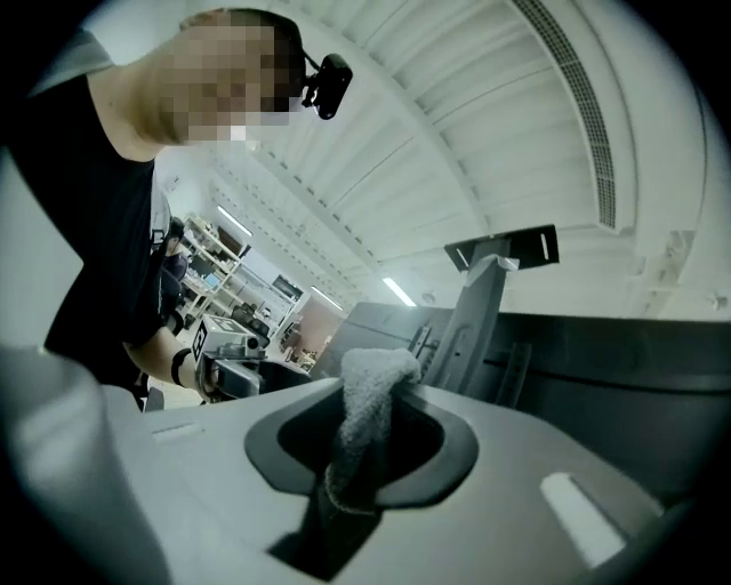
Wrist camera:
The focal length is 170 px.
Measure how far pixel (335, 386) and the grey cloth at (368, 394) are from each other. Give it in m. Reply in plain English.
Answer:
The distance from pixel (335, 386) to the grey cloth at (368, 394) is 0.02 meters.
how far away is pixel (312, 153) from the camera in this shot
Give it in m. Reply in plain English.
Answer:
The estimated depth of pixel (312, 153) from the camera is 1.57 meters.
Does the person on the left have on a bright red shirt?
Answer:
No, the shirt is black.
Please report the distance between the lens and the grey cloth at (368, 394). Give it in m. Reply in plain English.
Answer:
The scene depth at the grey cloth at (368, 394) is 0.08 meters.
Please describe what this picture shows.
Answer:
A wide-angle view shows a person in dark clothing with a device on their head, leaning beside a grey surface where a cloth hangs over a dark-rimmed opening, with shelves and a white ceiling behind.
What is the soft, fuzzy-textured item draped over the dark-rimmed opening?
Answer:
It is a grey cloth, resembling a small towel.
